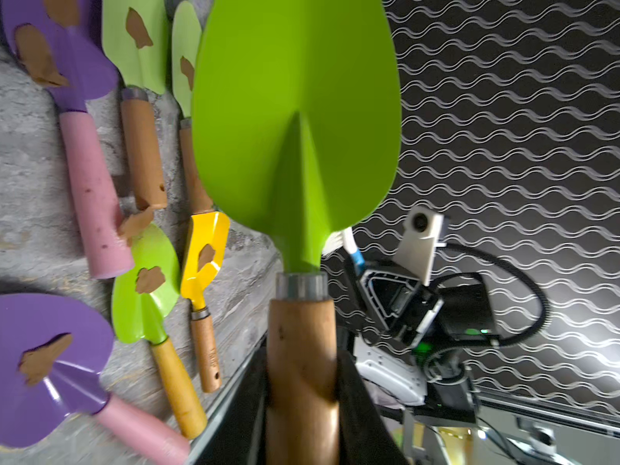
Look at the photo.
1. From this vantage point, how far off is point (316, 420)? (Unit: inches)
2.8 inches
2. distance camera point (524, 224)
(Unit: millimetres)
647 millimetres
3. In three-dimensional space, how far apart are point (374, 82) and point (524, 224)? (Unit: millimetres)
757 millimetres
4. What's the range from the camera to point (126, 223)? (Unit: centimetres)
17.3 centimetres
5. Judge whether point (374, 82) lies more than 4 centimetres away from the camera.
Yes
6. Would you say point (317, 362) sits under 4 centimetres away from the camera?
No
